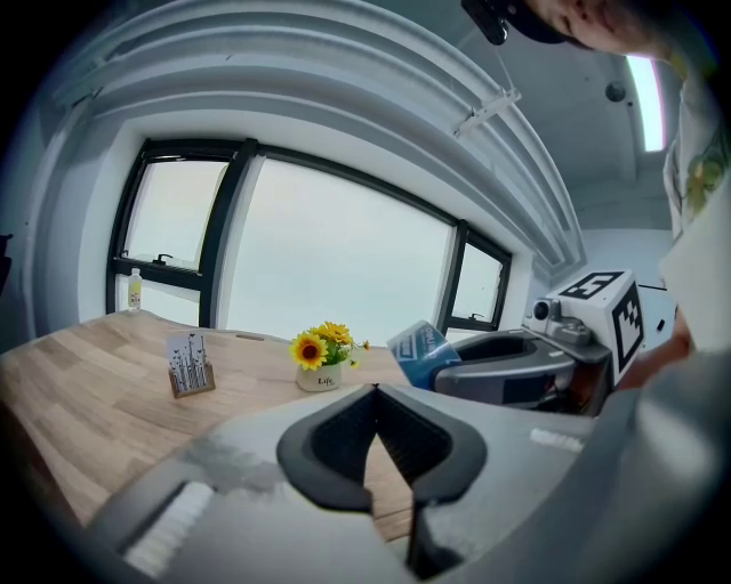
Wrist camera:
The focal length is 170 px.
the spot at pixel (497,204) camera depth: 1101 mm
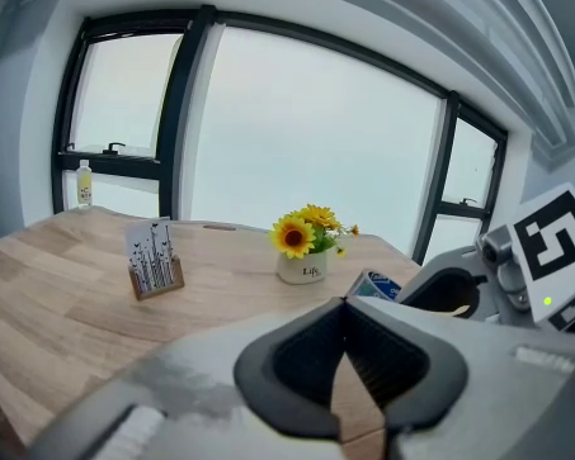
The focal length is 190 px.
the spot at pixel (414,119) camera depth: 927 mm
